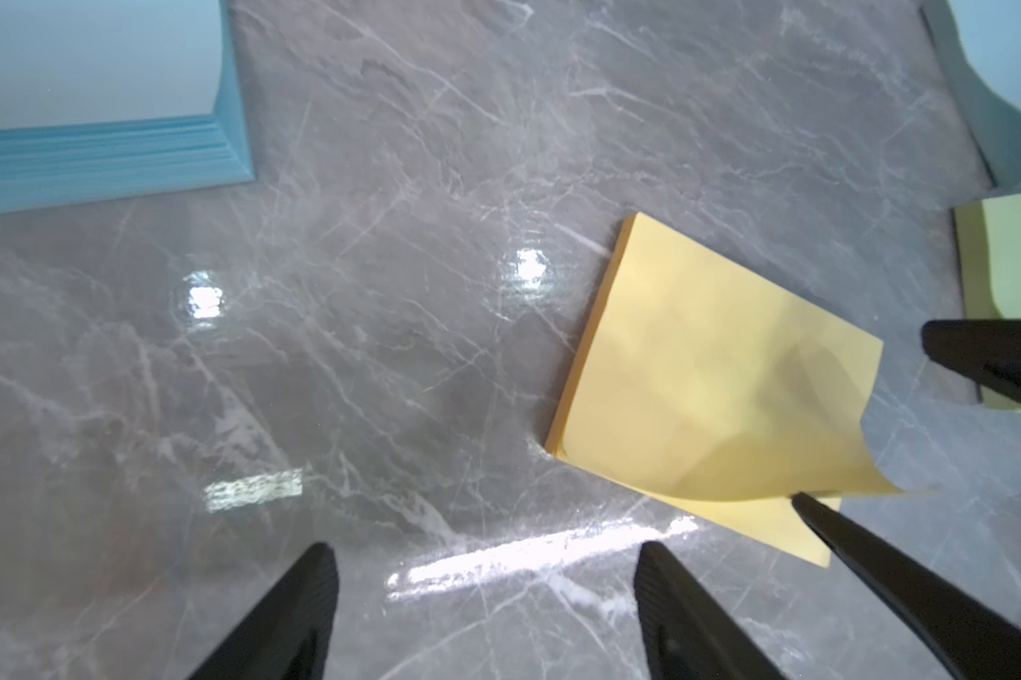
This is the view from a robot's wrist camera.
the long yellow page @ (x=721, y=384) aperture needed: 77 millimetres
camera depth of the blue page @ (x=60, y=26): 113 millimetres
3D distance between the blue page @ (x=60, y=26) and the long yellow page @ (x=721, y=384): 210 millimetres
